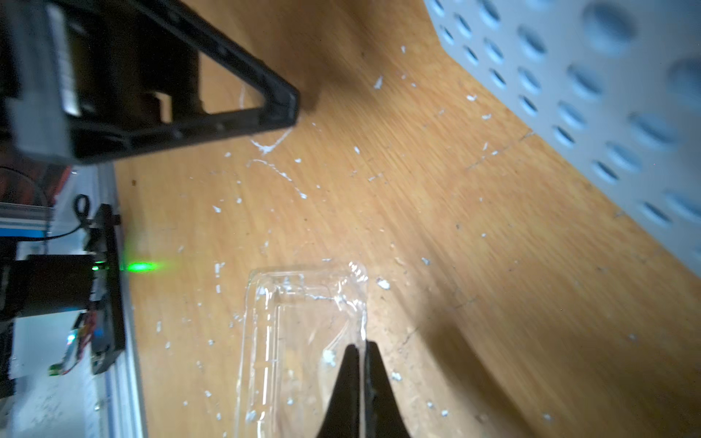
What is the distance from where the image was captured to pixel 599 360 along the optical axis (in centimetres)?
8.3

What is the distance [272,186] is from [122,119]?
0.326ft

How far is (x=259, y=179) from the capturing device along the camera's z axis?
0.628 feet

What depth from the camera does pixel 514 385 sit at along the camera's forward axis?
9.4cm

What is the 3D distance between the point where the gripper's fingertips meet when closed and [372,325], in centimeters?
3.4

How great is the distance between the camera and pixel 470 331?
10.4 cm

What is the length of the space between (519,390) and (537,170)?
0.080m

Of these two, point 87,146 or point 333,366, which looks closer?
point 87,146

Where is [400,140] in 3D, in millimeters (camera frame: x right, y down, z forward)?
(26, -39, 132)

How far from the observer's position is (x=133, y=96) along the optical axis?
8.8 cm

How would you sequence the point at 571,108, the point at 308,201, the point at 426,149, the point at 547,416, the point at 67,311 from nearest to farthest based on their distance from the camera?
the point at 571,108 < the point at 547,416 < the point at 426,149 < the point at 308,201 < the point at 67,311

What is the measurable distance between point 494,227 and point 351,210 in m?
0.073

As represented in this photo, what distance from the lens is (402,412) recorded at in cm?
11.4

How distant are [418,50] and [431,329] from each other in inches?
5.26

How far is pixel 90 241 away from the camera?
1.076 feet

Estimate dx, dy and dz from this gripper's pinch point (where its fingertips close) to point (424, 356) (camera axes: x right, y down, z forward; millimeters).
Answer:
(33, 8, 17)

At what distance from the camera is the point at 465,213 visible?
0.110 meters

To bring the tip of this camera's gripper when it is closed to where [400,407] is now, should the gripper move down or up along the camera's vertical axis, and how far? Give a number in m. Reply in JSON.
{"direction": "down", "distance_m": 0.033}

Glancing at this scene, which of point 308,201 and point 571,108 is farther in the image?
point 308,201

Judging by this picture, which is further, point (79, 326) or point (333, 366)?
point (79, 326)

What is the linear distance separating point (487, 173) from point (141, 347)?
356mm

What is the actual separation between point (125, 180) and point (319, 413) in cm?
43.2

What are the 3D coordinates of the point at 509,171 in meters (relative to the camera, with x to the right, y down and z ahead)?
(0.067, -0.019, 0.103)

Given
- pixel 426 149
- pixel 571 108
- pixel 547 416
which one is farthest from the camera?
pixel 426 149

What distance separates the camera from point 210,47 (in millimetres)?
93

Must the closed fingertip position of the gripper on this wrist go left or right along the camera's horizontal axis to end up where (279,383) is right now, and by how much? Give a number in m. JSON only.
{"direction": "left", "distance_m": 0.047}

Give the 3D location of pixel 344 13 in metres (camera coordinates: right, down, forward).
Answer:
(-0.005, -0.128, 0.164)
